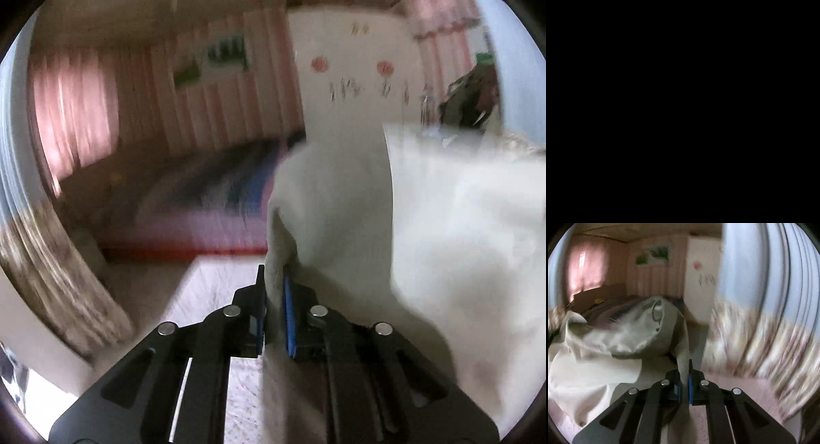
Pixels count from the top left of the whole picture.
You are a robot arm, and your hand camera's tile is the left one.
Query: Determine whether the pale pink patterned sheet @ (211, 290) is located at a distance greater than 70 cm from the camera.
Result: Nope
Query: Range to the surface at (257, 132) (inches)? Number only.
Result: 109.8
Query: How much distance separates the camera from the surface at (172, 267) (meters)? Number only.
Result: 1.482
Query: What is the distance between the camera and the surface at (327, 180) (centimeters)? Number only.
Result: 14.4
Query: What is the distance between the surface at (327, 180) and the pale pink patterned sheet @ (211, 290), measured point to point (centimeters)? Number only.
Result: 27.8
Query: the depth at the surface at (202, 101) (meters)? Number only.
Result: 2.598
